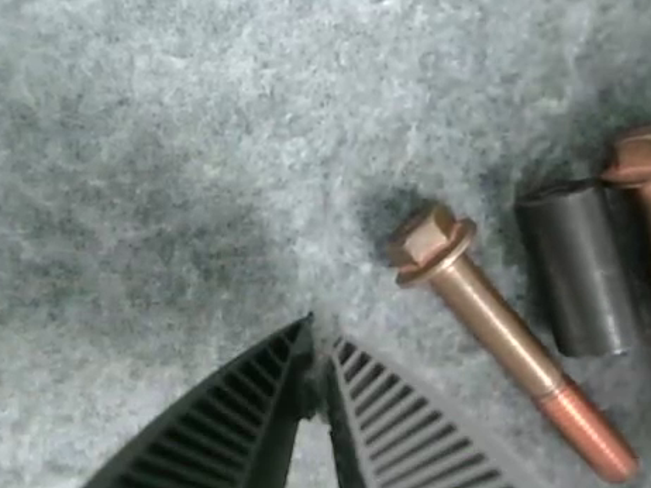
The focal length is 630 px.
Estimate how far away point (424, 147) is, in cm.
14.0
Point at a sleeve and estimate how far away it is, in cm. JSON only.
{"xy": [585, 270], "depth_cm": 12.8}
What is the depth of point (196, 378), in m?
0.150
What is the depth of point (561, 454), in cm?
14.7
